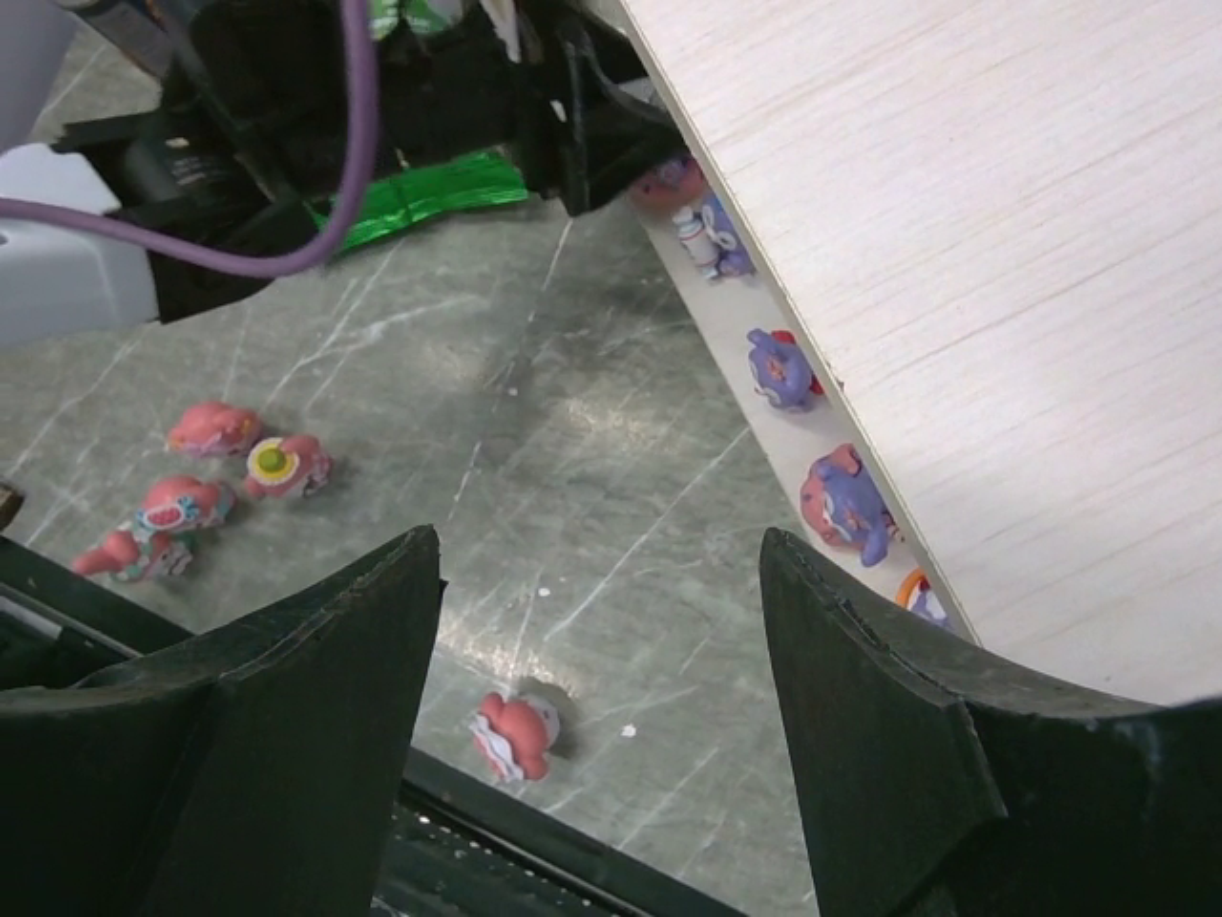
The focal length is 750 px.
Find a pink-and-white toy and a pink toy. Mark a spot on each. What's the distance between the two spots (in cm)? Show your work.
Pink-and-white toy: at (516, 730), depth ≈ 45.2 cm
Pink toy: at (291, 467), depth ≈ 50.7 cm
Gap in the image plane ≈ 22.5 cm
Depth gap = 50.7 − 45.2 = 5.5 cm
Straight-line distance = √(gap in the image plane² + depth gap²) = √(22.5² + 5.5²) = 23.2 cm
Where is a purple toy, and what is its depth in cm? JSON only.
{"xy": [842, 501], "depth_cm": 37.0}
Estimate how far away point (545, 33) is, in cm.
32.7
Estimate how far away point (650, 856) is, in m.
0.479
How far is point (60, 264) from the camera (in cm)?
28.2
